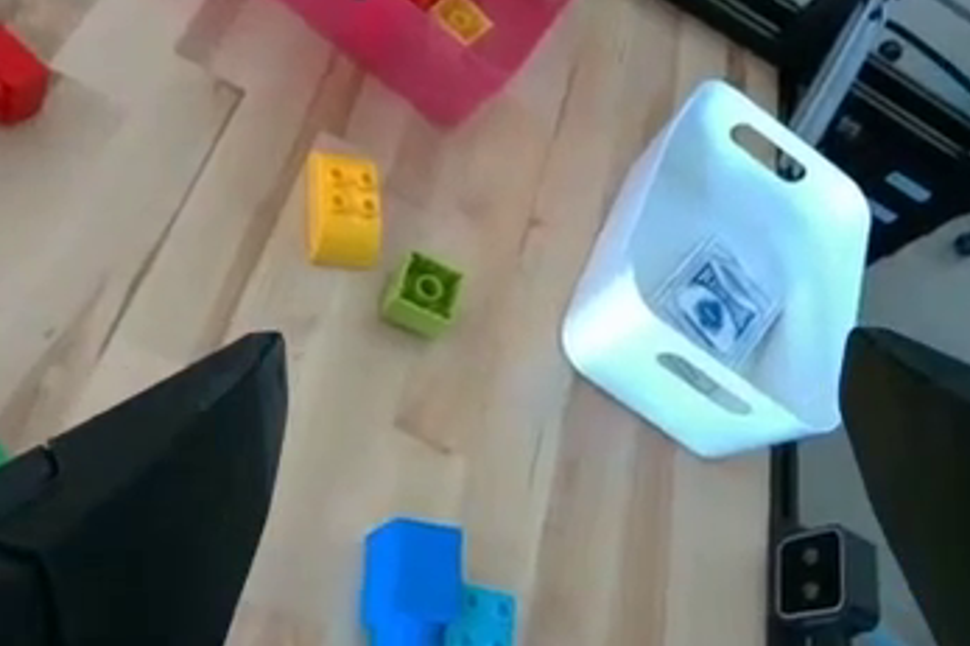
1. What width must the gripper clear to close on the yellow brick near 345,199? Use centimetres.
Approximately 3.7 centimeters
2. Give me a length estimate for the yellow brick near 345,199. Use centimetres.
Approximately 5.6 centimeters
